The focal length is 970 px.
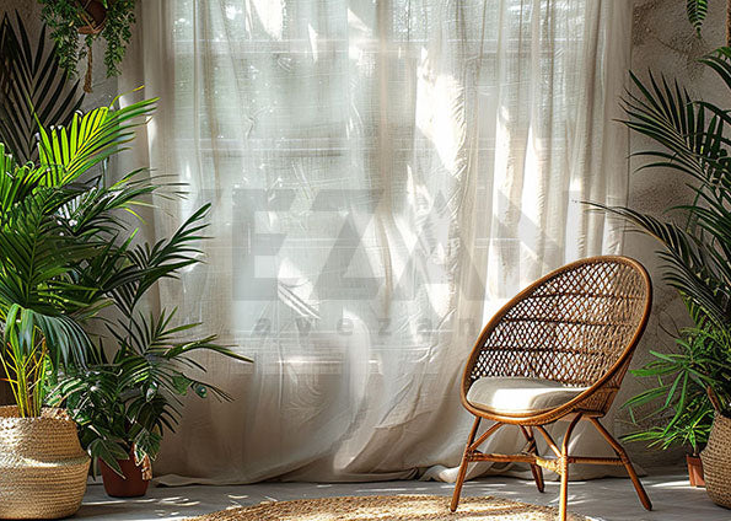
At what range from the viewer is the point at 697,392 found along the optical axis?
3.96 meters

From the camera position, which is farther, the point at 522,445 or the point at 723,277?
the point at 522,445

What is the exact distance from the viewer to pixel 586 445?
14.1ft

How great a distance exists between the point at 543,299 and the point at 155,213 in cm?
173

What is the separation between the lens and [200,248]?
169 inches

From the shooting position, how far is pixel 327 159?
14.2 feet

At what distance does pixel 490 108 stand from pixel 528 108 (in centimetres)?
17

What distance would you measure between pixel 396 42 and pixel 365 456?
72.3 inches

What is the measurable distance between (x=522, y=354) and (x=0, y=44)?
252cm

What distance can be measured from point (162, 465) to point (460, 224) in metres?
1.68

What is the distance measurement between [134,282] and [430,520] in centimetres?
153

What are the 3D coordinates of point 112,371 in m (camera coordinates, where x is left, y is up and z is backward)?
(0.96, -0.42, -3.71)

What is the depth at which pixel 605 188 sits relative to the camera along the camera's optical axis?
170 inches

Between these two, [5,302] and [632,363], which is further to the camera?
[632,363]

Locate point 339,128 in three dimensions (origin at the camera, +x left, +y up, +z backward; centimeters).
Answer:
(11, 59, -432)

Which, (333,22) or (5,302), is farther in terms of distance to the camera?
(333,22)

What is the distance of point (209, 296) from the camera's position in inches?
169

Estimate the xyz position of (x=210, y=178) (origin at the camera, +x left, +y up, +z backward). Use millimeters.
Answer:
(683, 360, -4311)

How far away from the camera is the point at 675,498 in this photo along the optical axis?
3801mm

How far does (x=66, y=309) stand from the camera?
11.6 feet

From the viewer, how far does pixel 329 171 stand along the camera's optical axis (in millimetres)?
4320
